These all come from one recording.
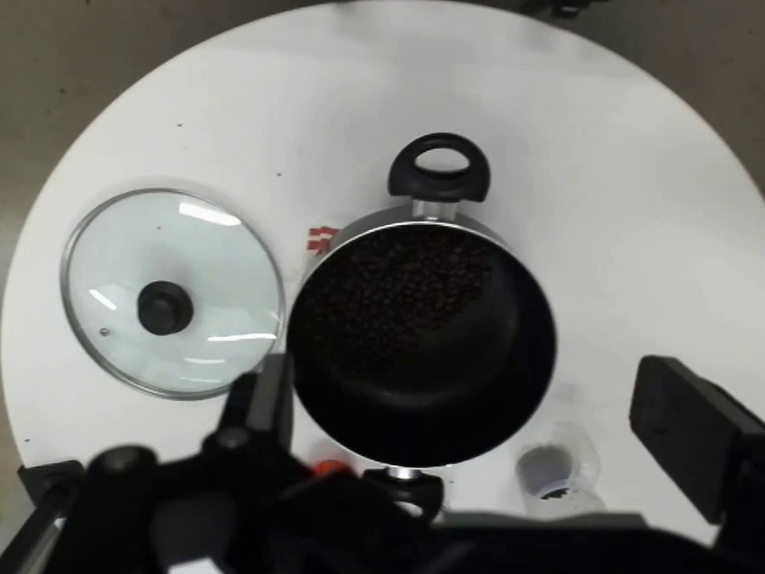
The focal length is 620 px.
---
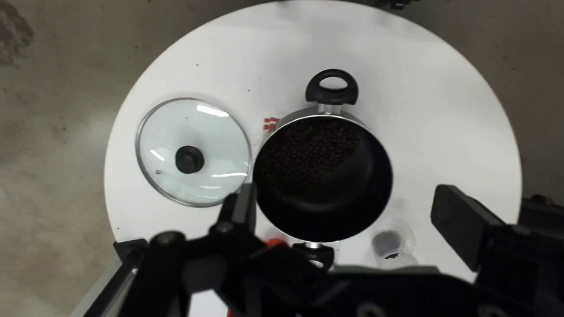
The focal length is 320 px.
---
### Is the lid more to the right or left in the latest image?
left

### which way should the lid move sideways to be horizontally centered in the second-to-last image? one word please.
right

